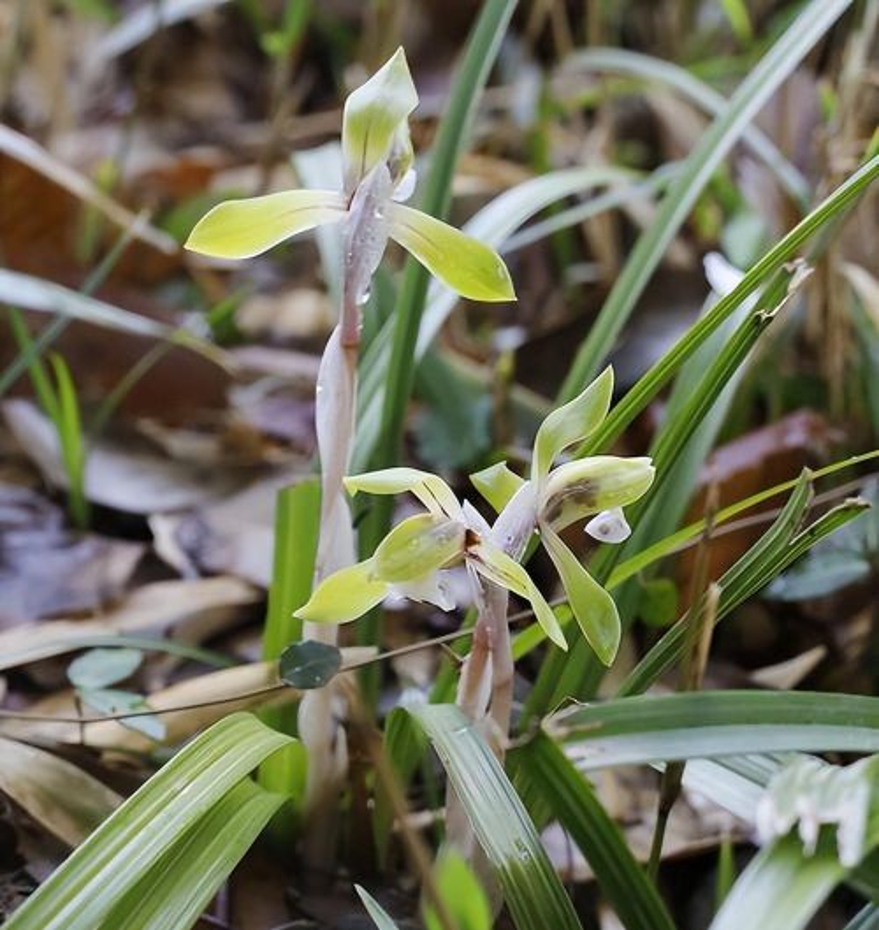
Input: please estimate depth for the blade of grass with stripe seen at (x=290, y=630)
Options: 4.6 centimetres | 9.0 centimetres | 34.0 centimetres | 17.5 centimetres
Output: 34.0 centimetres
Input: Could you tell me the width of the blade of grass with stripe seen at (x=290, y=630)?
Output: 0.7 centimetres
